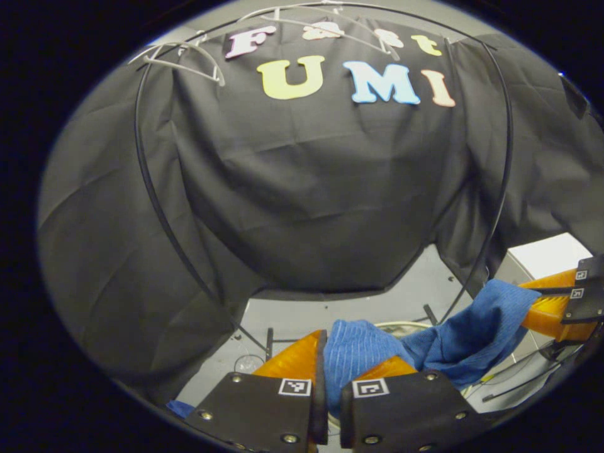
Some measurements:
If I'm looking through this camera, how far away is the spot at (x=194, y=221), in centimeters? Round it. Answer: about 89 centimeters
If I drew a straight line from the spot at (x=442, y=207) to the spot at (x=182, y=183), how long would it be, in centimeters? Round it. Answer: about 146 centimeters
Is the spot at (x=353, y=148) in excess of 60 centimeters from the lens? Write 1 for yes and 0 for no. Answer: 1
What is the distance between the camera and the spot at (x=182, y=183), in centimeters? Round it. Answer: about 83 centimeters
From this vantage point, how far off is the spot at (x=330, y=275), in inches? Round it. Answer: about 41 inches
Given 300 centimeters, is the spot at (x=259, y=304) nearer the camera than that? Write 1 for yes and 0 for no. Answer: 1
